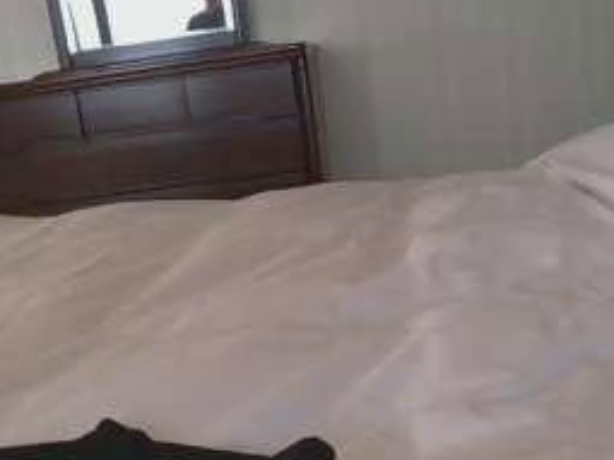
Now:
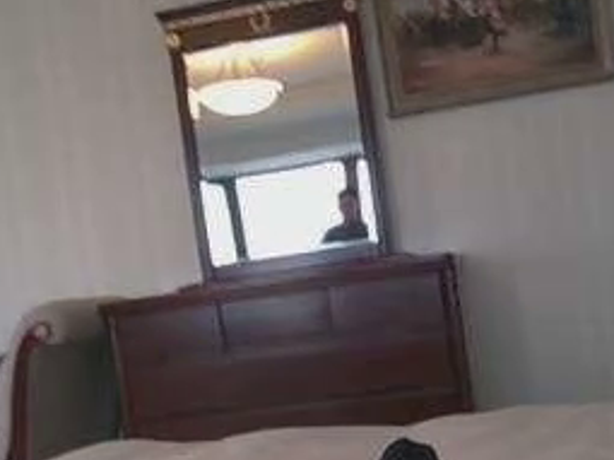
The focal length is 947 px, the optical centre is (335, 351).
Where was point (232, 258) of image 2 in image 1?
[94, 46]
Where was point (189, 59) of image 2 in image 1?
out of view
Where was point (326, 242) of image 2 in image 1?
[188, 29]
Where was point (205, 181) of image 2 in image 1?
out of view
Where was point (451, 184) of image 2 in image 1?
out of view
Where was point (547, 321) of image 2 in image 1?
[399, 112]
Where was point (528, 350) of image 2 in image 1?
[380, 140]
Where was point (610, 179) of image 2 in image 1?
out of view
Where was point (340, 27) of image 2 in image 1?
out of view
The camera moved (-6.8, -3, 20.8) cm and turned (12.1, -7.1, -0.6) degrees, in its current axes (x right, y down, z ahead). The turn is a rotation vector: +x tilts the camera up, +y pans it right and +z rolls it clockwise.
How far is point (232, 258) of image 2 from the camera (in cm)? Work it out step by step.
In image 1: (94, 46)
Lens distortion: small
With the camera's turn undone = (94, 46) rotated by (-12.1, 7.1, 0.6) degrees = (226, 258)
Disparity in x = 226 - 232 = -6 px, too small to triangulate
Depth ≈ 348.8 cm
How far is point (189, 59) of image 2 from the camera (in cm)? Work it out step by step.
In image 1: out of view, so can't triangulate
Depth ≈ 344.4 cm
